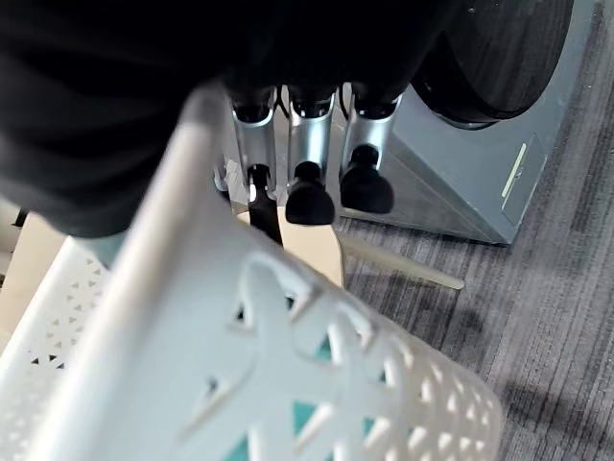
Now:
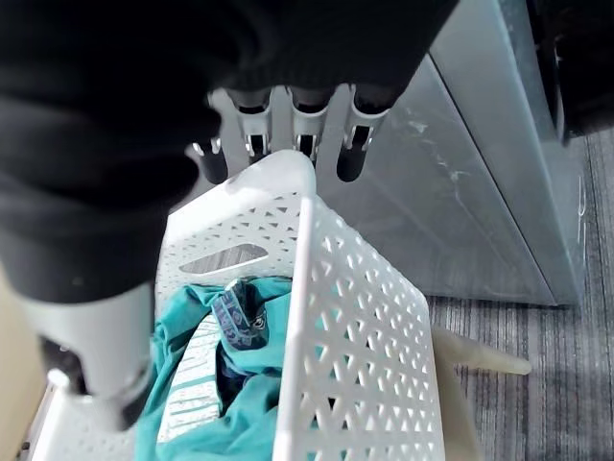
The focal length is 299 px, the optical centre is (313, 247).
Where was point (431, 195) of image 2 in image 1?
moved
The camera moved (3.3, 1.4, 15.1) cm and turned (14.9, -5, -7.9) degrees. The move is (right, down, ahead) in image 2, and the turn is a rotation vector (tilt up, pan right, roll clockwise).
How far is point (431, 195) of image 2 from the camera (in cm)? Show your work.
In image 1: it moved, so can't triangulate
Depth: about 6.0 cm
